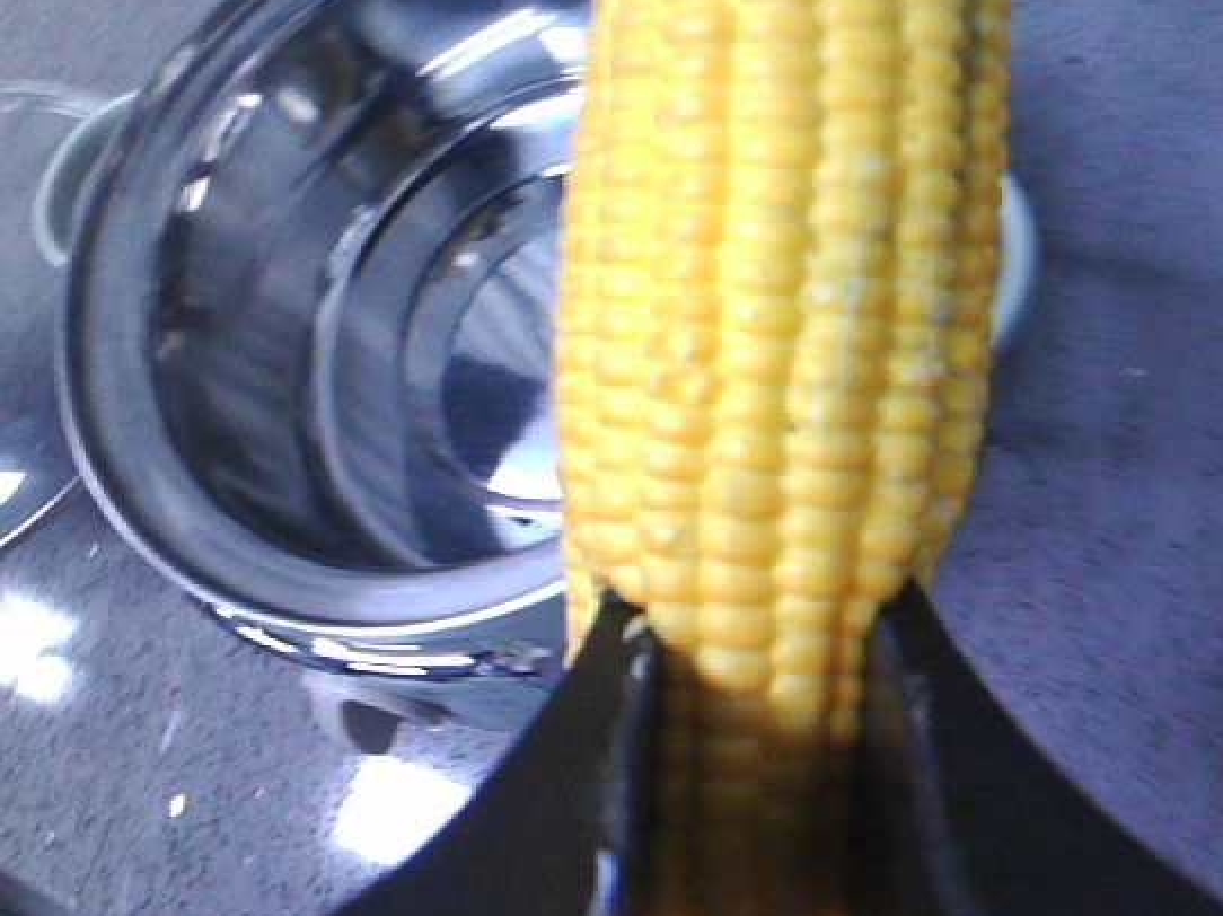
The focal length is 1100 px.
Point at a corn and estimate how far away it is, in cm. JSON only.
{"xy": [779, 244], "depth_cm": 9.4}
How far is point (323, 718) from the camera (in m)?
0.291
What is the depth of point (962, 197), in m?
0.099
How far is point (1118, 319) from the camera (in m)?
0.372
